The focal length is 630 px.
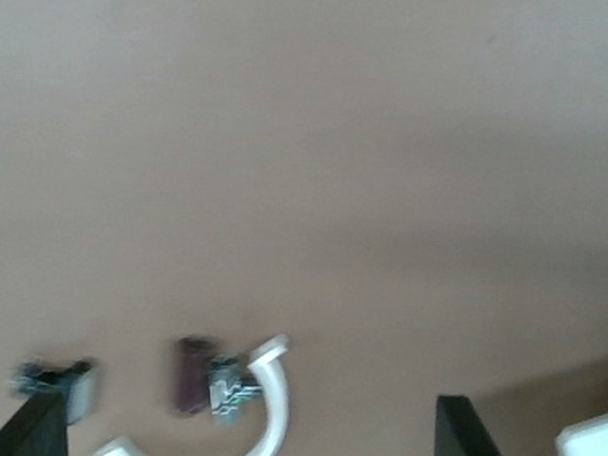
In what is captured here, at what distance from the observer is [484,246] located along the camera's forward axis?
54.4 centimetres

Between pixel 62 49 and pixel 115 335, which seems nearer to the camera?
pixel 62 49

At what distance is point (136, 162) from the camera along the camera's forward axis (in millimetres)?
510

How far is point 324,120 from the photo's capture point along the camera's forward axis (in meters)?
0.509

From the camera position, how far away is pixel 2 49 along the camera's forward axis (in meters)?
0.481

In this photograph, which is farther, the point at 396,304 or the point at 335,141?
the point at 396,304

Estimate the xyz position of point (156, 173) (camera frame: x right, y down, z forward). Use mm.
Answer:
(-122, -45, 513)

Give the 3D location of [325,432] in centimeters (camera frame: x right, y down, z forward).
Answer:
(1.9, 18.6, 58.1)

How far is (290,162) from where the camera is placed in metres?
0.517

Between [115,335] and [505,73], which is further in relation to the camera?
[115,335]

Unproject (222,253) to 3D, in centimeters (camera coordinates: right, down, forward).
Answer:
(-7.0, 2.1, 53.3)

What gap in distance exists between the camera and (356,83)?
503 millimetres

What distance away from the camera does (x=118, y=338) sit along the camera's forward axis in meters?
0.548

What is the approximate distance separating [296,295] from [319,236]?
5.5cm

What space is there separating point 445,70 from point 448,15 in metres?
0.043

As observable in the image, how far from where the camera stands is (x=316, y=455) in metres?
0.587

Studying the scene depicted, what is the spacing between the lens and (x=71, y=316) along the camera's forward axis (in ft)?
1.775

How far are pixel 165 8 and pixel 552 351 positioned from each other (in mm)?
445

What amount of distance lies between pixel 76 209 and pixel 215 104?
0.146 metres

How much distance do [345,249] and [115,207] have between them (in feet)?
0.644

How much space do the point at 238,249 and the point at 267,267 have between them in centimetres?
2.9
